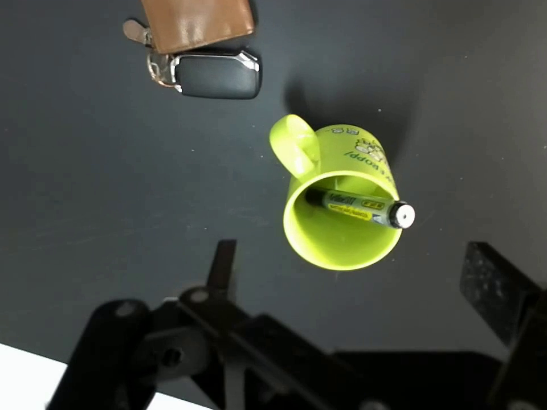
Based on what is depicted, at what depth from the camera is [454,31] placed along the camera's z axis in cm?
32.0

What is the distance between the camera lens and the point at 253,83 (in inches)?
13.54

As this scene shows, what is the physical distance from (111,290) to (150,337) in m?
0.434

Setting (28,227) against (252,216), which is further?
(28,227)

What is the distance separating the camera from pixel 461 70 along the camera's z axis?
13.16 inches

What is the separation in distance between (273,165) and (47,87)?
0.707ft

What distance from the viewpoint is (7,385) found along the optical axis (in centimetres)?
62.8

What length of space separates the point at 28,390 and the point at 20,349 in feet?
0.305

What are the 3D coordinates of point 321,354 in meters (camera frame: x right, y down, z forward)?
(0.010, 0.030, 0.085)

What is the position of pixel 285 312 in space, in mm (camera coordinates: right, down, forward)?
(14, 127, 492)

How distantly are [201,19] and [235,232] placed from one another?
0.690 ft

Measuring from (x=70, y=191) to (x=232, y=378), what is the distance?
397mm

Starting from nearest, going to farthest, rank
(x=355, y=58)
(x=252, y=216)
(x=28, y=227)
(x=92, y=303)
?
(x=355, y=58) → (x=252, y=216) → (x=28, y=227) → (x=92, y=303)

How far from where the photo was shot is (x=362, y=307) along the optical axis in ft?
1.554

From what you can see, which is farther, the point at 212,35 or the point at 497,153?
the point at 497,153

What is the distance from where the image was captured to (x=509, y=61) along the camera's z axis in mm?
327

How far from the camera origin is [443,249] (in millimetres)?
423

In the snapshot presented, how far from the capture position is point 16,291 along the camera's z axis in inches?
20.49

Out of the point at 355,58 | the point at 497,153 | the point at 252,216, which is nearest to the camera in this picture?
the point at 355,58

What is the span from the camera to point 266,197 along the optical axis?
413 mm

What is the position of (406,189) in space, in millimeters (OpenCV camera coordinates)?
(125, -15, 393)

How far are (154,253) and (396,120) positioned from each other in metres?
0.291

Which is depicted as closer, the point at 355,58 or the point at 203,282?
the point at 355,58
